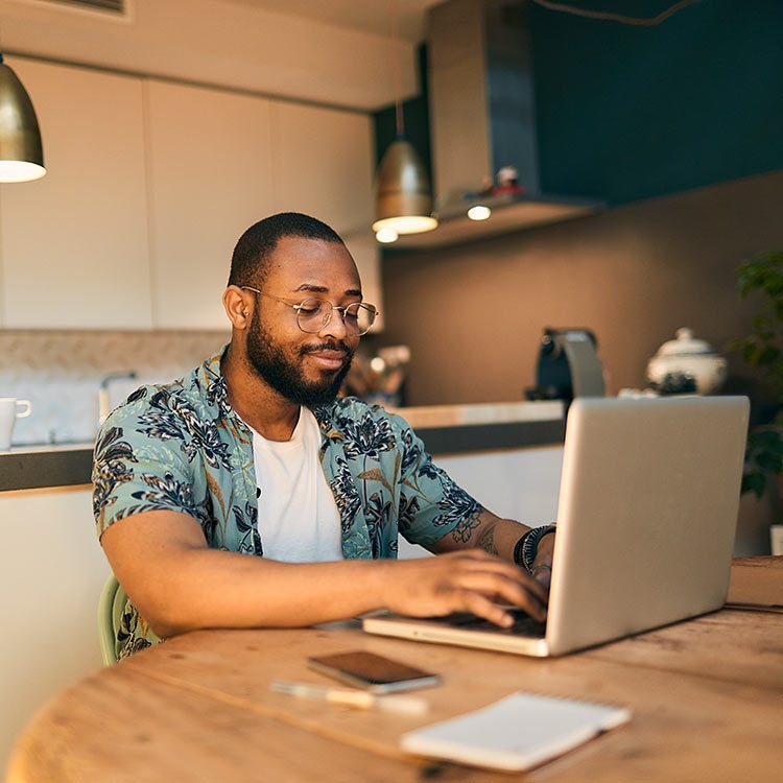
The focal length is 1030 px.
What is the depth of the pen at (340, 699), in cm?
85.7
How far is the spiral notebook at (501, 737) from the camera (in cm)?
72.9
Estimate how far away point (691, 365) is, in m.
3.44
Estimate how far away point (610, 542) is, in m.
1.05
